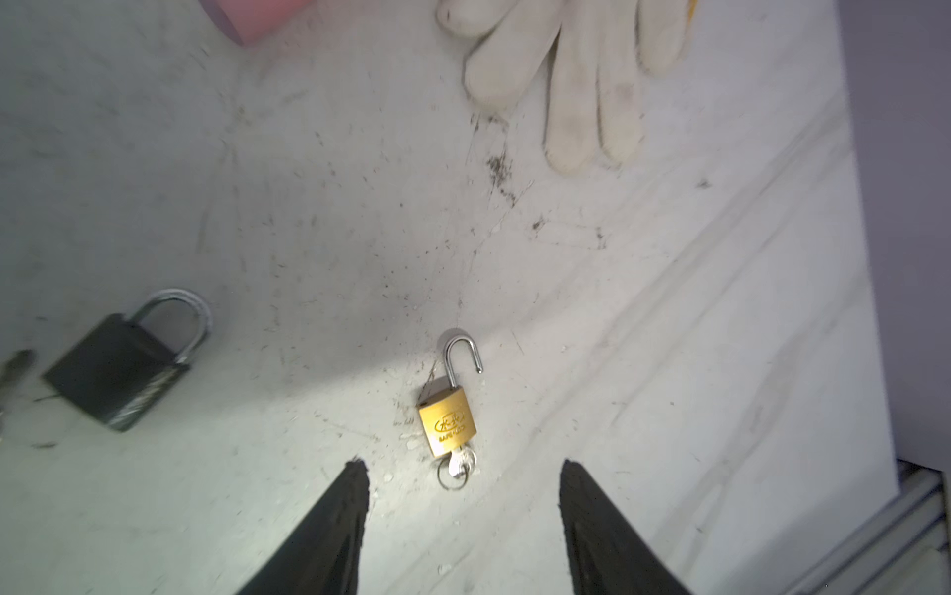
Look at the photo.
Reading this image like a line of English text, which would you reach first, the brass padlock near [447, 420] or the black padlock near [115, 370]?
the black padlock
Which word, left or right, makes 'the black padlock near [115, 370] is not to the ___ of the gripper' false from the camera's view?
left
Scrolling through this picture from its upper end, which of the key near [459, 464] or the black padlock near [115, 370] do you come across first?
the black padlock
